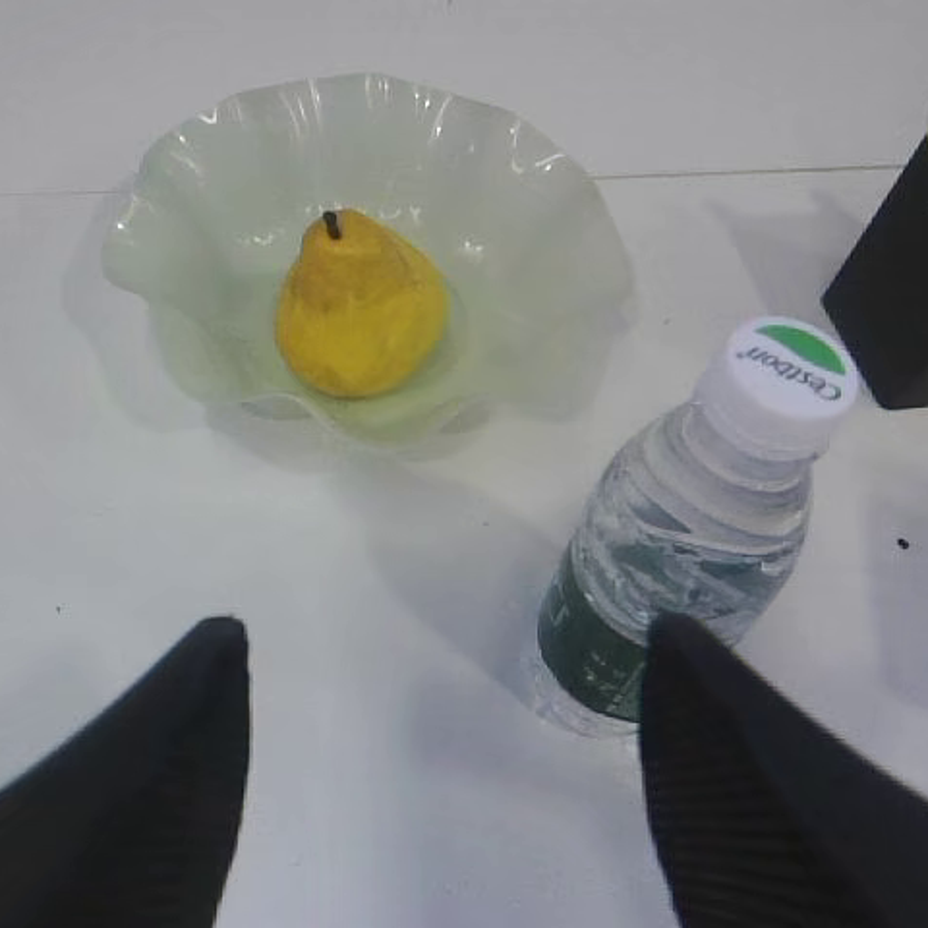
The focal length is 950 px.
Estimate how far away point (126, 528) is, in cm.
37.2
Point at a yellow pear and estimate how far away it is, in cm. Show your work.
Position in the image: (364, 298)
Endpoints: (315, 385), (399, 238)
Span in the image = √((399 - 315)² + (385 - 238)²) = 169 px
Actual span ≈ 6.9 cm
Depth = focal length × actual span / span in the image = 950 × 6.9 / 169 = 38.8 cm
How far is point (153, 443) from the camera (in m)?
0.396
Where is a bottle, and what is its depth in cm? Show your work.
Position in the image: (695, 517)
Endpoints: (600, 485), (789, 572)
Span in the image = √((789 - 600)² + (572 - 485)²) = 208 px
Actual span ≈ 5.5 cm
Depth = focal length × actual span / span in the image = 950 × 5.5 / 208 = 25.1 cm
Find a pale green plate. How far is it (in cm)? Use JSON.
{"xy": [515, 223], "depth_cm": 45.5}
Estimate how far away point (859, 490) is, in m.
0.419
